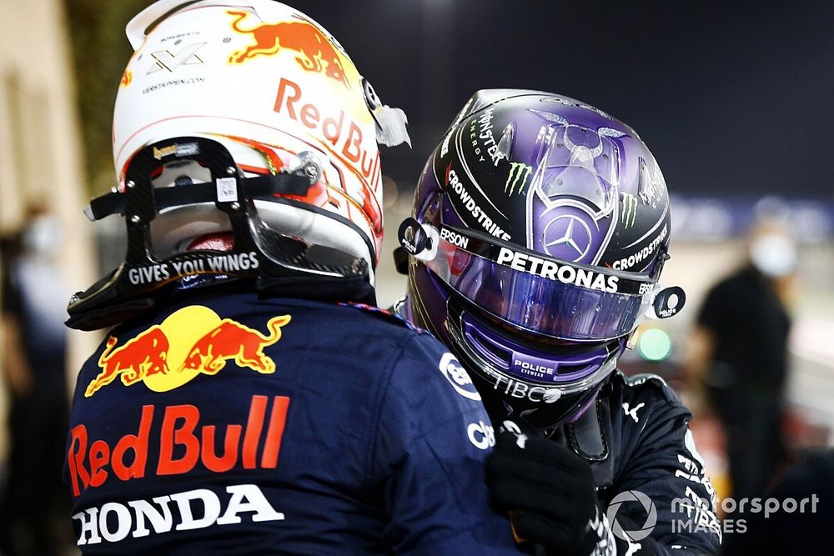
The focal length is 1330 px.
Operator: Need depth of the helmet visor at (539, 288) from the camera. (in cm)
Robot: Roughly 121.4 centimetres from the viewpoint.
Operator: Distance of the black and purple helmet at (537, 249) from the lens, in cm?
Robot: I'd estimate 122.1 centimetres.
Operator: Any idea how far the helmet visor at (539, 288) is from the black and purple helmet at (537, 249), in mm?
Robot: approx 37 millimetres
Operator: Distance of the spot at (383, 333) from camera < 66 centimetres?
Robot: No
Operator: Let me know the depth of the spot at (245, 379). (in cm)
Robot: The camera is 99.3 centimetres from the spot at (245, 379).
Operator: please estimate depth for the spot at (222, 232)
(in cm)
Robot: The camera is 107.8 centimetres from the spot at (222, 232).
